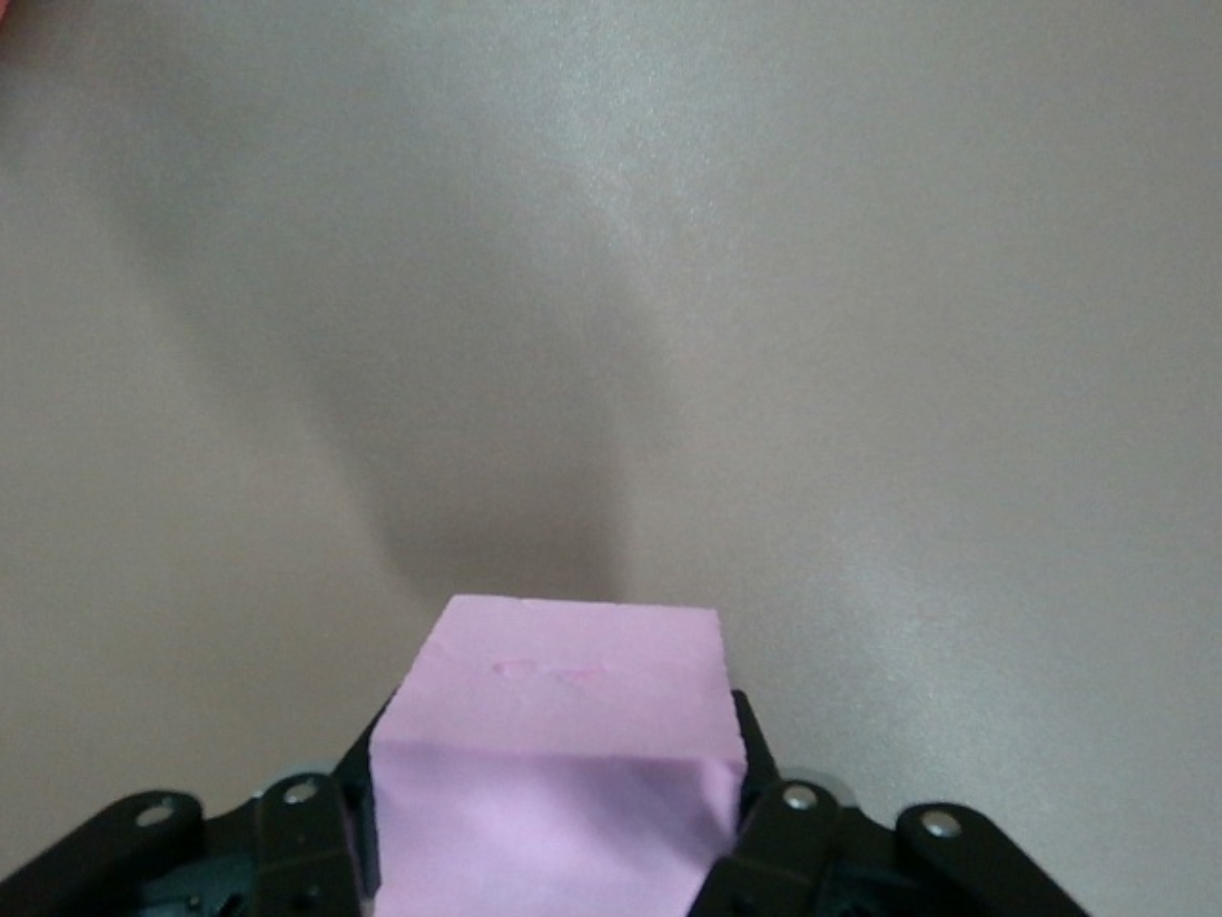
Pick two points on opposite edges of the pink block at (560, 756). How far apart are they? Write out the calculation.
Real span ≈ 5.9 cm
Endpoints: (371, 756), (743, 756)
Span in the image = 743 − 371 = 372 px
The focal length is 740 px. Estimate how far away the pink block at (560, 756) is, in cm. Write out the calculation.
Distance from the camera = focal length × real span / span in the image = 740 × 5.9 / 372 = 11.7 cm
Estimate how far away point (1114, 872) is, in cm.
24.5
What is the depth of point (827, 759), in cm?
24.7
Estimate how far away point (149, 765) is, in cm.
26.4
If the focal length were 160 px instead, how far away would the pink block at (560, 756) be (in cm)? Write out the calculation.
Distance from the camera = focal length × real span / span in the image = 160 × 5.9 / 372 = 2.5 cm
